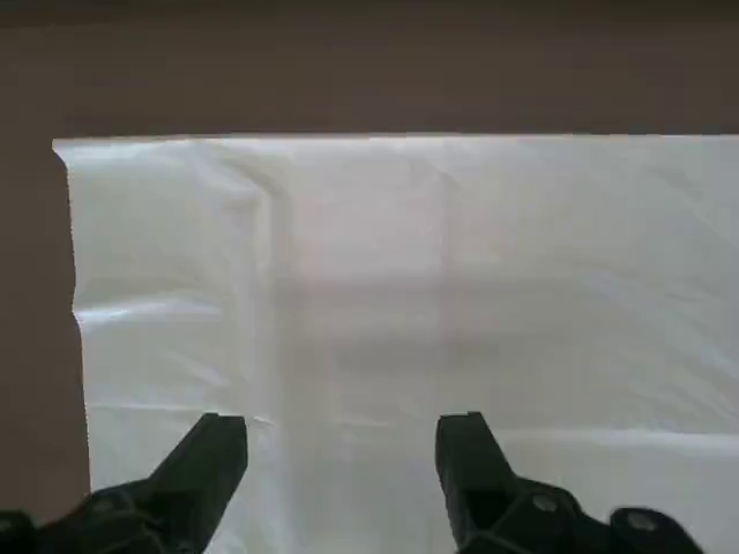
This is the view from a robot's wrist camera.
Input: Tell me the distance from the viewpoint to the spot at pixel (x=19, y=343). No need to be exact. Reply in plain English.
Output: 572 mm.
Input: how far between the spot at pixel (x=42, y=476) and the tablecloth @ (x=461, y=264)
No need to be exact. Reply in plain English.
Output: Around 619 mm.
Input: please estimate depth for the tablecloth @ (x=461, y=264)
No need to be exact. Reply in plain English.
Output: Maybe 541 mm.
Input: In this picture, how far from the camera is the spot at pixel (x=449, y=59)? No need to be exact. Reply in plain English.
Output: Somewhere near 514 mm.
